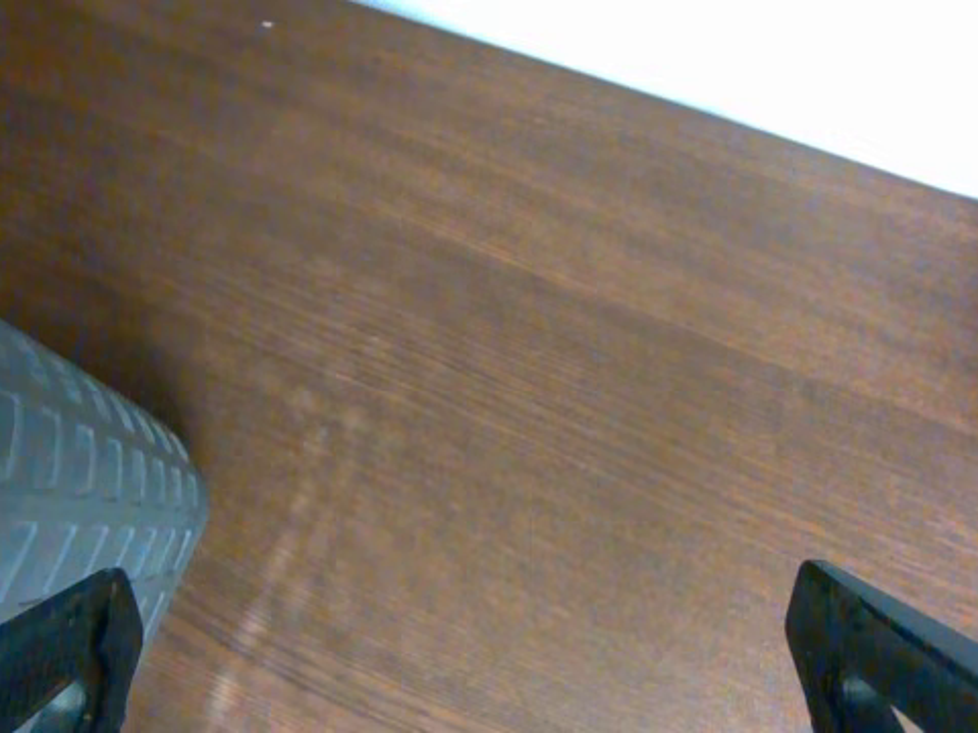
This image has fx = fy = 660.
L/R of the grey ribbed container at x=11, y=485 w.r.t. gripper: left
the grey ribbed container offset from the jaw tips along pointing direction (inches): 3.2
